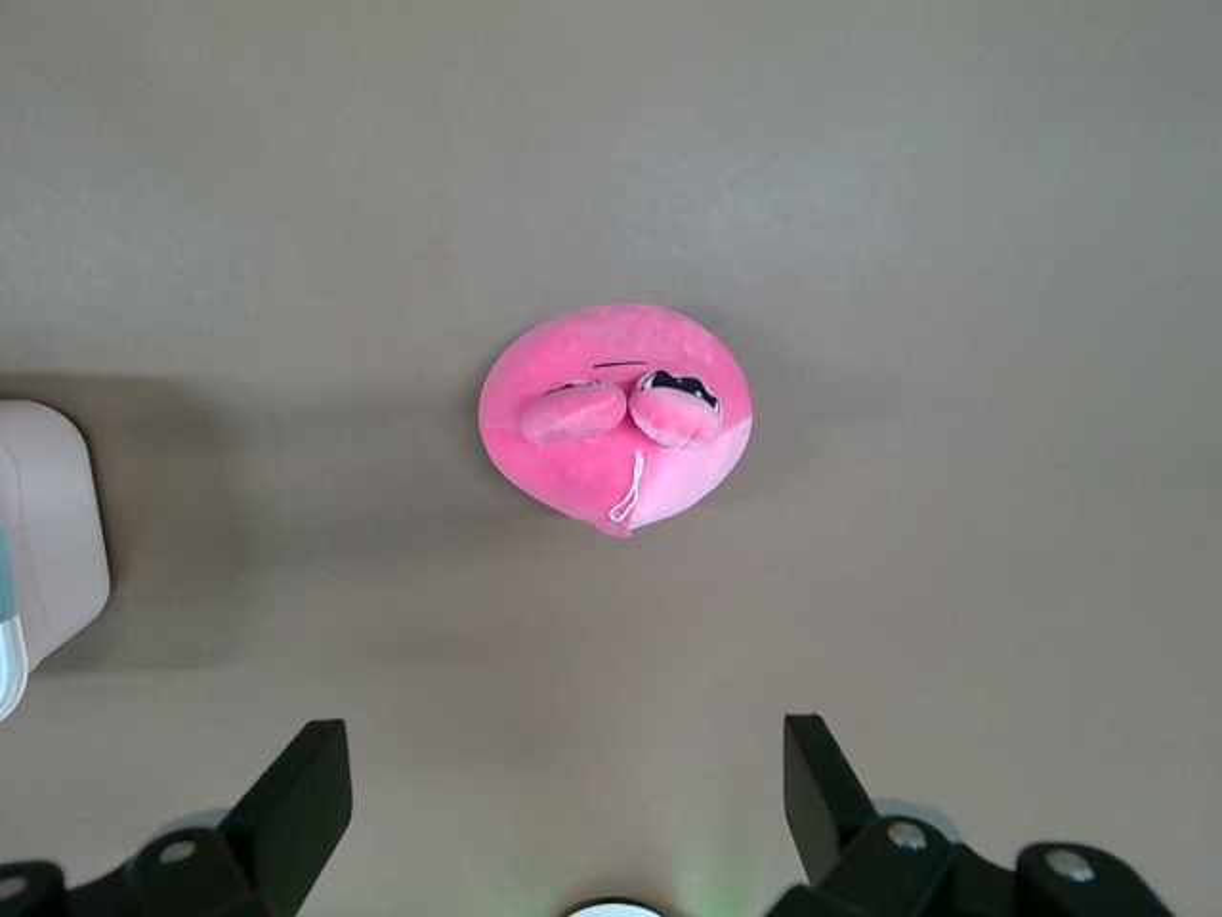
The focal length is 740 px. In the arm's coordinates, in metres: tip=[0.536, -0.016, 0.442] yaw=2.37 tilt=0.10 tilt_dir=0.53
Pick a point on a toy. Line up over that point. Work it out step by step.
Toy: pixel (615, 419)
Where the gripper would land: (605, 458)
Gap right in the image ~ 0.007 m
Gap up in the image ~ 0.027 m
Image right, in the arm's axes = (cos(yaw), sin(yaw)) = (cos(2.37), sin(2.37)) = (-0.717, 0.697)
Image up, in the arm's axes = (-sin(yaw), cos(yaw)) = (-0.697, -0.717)
Move = gap right * image right + gap up * image up = 0.007 * (-0.717, 0.697) + 0.027 * (-0.697, -0.717) = (-0.024, -0.014) m
Target = tip + move = (0.536, -0.016) + (-0.024, -0.014) = (0.512, -0.030) m
Length of the move = sqrt((-0.024)**2 + (-0.014)**2) = 0.028 m
Lined up to begin with (within 0.02 m)? 0.028 >= 0.02, so no
